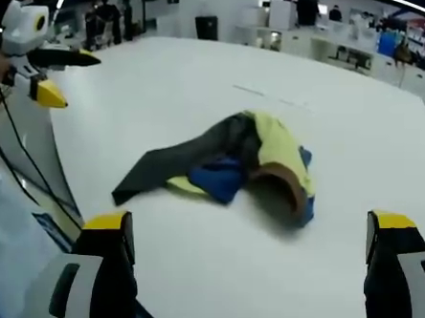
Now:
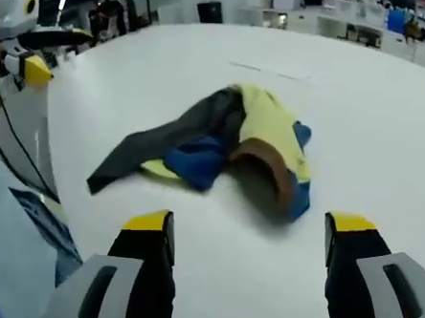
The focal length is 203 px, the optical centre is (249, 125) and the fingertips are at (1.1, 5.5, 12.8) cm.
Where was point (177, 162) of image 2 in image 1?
[202, 179]
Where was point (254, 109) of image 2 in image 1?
[269, 136]
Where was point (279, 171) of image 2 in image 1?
[296, 188]
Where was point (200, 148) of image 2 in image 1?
[221, 167]
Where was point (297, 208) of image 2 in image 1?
[306, 218]
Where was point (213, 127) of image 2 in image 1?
[230, 149]
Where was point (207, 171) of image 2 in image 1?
[230, 187]
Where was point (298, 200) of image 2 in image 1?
[307, 211]
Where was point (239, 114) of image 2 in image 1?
[254, 139]
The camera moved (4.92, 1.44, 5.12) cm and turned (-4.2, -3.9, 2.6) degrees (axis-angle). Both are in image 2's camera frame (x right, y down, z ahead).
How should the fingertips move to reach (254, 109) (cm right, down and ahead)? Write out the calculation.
Same point in image 1: (269, 136)
Lens distortion: small
Corrected for the turn = (269, 136) rotated by (4.2, 3.9, -2.6) degrees = (283, 120)
Shift in x = 283 - 254 = 29 px
Pixels from centre = 283 - 249 = 34 px
Depth = (focal length * move right - pixels from centre * move ahead) / shift = (203 * 4.92 - 34 * 5.12) / 29 = (998.76 - 174.08) / 29 = 824.68 / 29 = 28.4 cm
Right of the camera = (x - centre x) * depth / focal length = (254 - 249) * 28.4 / 203 = 0.7 cm
Down from the camera = (y - centre y) * depth / focal length = (109 - 125) * 28.4 / 203 = -2.2 cm
From the fingertips = (right, down, depth) - fingertips = (0.7, -2.2, 28.4) - (1.1, 5.5, 12.8) = (-0.4, -7.7, 15.6) cm
Would the fingertips close on that exact spot? no
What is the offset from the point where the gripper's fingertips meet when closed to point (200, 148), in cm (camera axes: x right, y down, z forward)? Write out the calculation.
Same point in image 1: (221, 167)
Lens distortion: small
Corrected for the turn = (221, 167) rotated by (4.2, 3.9, -2.6) degrees = (237, 152)
Shift in x = 237 - 200 = 37 px
Pixels from centre = 237 - 249 = -12 px
Depth = (focal length * move right - pixels from centre * move ahead) / shift = (203 * 4.92 - (-12) * 5.12) / 37 = (998.76 - (-61.44)) / 37 = 1060.2 / 37 = 28.7 cm
Right of the camera = (x - centre x) * depth / focal length = (200 - 249) * 28.7 / 203 = -6.9 cm
Down from the camera = (y - centre y) * depth / focal length = (148 - 125) * 28.7 / 203 = 3.3 cm
From the fingertips = (right, down, depth) - fingertips = (-6.9, 3.3, 28.7) - (1.1, 5.5, 12.8) = (-8.0, -2.2, 15.9) cm
Would the fingertips close on that exact spot? no
